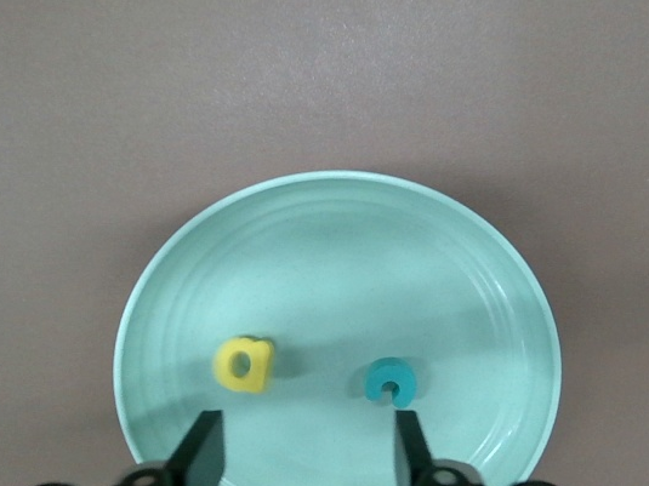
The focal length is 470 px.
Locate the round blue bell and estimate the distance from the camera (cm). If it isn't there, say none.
none

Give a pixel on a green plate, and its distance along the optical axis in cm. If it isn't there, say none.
(334, 203), 20.3 cm

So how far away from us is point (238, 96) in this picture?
Approx. 20.6 cm.

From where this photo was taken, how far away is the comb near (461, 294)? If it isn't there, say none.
none

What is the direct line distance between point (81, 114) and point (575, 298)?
Approx. 24.2 cm.

